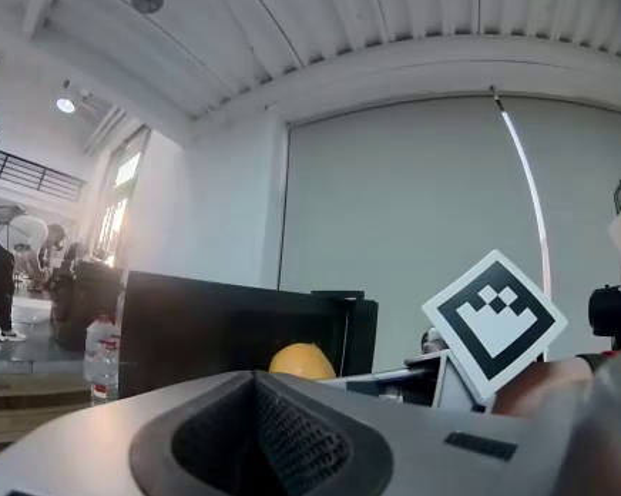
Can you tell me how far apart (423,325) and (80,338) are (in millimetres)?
2834

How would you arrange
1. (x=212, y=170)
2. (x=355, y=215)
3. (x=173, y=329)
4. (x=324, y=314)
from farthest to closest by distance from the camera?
(x=212, y=170) → (x=355, y=215) → (x=324, y=314) → (x=173, y=329)

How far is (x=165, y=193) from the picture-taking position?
2178 mm

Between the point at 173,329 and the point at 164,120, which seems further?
the point at 164,120

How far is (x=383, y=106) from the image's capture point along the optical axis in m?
1.814

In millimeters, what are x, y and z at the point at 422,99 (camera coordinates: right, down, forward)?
(1038, -1293, 1717)

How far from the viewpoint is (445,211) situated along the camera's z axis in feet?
4.751

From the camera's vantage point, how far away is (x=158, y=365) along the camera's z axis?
195mm

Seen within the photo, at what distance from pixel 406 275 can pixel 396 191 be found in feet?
1.976

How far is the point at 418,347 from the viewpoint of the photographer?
4.195 feet

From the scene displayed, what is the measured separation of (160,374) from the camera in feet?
0.636

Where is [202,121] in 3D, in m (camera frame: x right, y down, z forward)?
(-1.166, -1.518, 2.141)

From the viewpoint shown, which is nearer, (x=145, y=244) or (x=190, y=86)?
(x=190, y=86)

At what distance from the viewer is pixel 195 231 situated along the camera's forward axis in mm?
1813

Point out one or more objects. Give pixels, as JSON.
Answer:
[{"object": "water bottle", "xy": [104, 355]}]

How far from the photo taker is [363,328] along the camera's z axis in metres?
0.400

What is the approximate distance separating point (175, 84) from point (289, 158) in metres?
1.452

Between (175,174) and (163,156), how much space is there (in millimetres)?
664
